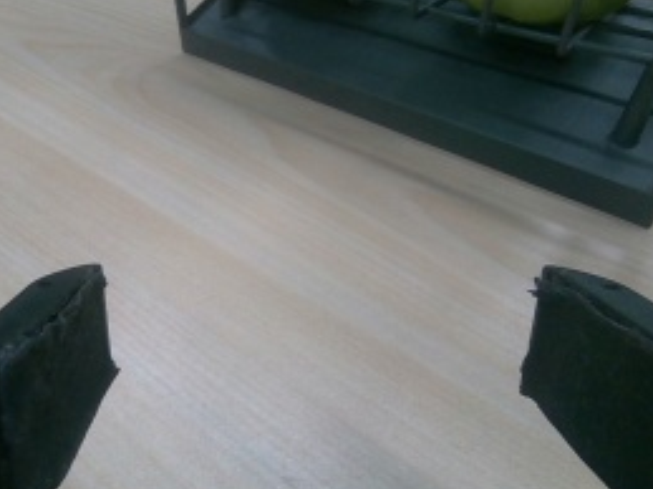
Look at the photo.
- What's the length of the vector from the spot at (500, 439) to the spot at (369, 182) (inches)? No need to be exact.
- 4 in.
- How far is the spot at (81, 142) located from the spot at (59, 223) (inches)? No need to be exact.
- 2 in.
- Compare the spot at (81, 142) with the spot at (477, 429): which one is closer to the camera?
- The spot at (477, 429).
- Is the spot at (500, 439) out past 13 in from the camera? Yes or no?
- No.
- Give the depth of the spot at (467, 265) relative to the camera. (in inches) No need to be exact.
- 7 in.
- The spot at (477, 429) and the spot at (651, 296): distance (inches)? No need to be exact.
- 3 in.
